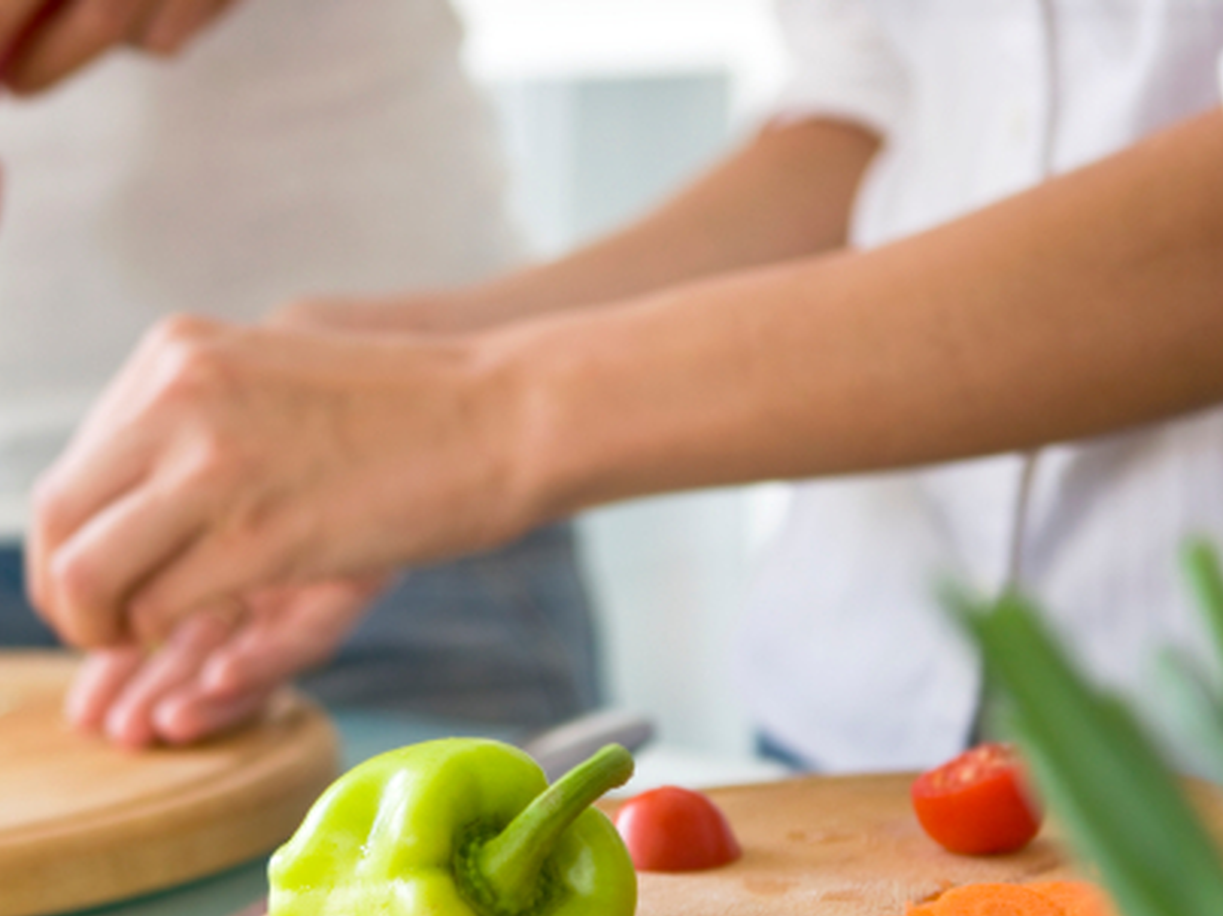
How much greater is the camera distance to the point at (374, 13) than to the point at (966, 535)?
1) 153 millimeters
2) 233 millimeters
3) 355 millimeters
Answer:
2) 233 millimeters
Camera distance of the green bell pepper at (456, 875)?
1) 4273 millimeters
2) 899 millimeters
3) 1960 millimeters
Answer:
2) 899 millimeters
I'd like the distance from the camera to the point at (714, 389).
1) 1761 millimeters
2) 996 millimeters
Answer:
2) 996 millimeters
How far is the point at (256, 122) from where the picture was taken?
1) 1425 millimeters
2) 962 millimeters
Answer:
1) 1425 millimeters
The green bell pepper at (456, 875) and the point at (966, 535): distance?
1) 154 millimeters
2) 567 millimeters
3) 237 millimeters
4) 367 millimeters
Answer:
4) 367 millimeters
